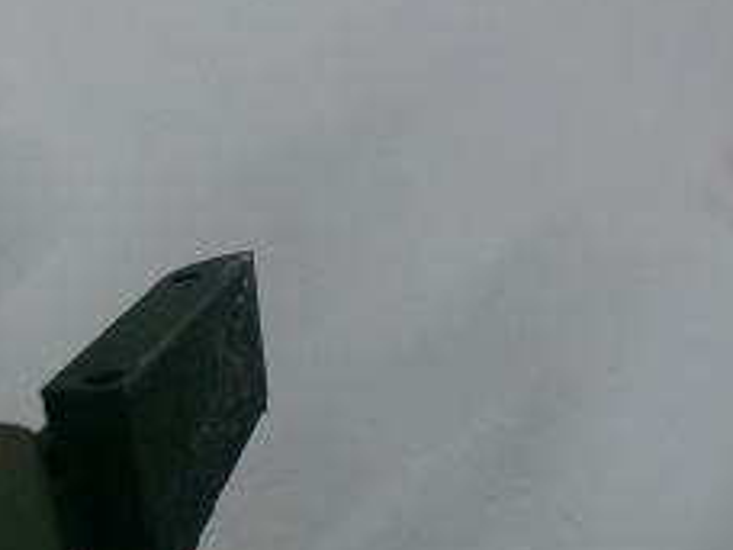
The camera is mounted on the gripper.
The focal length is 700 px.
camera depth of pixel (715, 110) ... 22 centimeters
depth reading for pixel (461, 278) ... 20 centimeters
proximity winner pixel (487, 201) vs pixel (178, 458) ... pixel (178, 458)
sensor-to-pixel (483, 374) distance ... 19 centimeters
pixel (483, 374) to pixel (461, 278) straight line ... 3 centimeters
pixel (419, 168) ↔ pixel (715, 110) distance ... 10 centimeters
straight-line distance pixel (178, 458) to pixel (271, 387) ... 11 centimeters
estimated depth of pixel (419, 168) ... 22 centimeters
